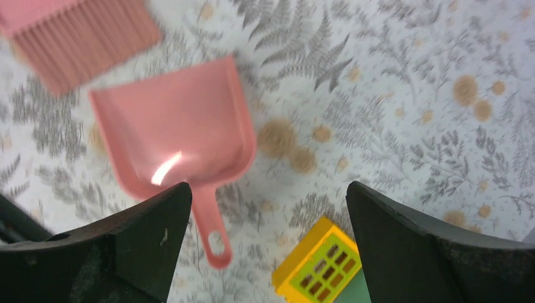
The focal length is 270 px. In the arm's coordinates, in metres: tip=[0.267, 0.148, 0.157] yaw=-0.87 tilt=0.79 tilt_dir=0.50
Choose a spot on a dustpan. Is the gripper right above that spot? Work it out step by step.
Dustpan: at (176, 126)
Spot straight below the gripper: (242, 156)
Error right in the picture ≈ -0.068 m
Error up in the picture ≈ 0.034 m
Picture right, in the arm's axes = (cos(yaw), sin(yaw)) = (cos(-0.87), sin(-0.87)) = (0.645, -0.764)
Picture up, in the arm's axes = (-sin(yaw), cos(yaw)) = (0.764, 0.645)
Move = error right · picture right + error up · picture up = -0.068 · (0.645, -0.764) + 0.034 · (0.764, 0.645) = (-0.018, 0.074) m
Goal = tip + move = (0.267, 0.148) + (-0.018, 0.074) = (0.249, 0.222) m
Distance to move = √((-0.018)² + 0.074²) = 0.076 m
Lined up (within 0.02 m)? 0.076 ≥ 0.02, so no
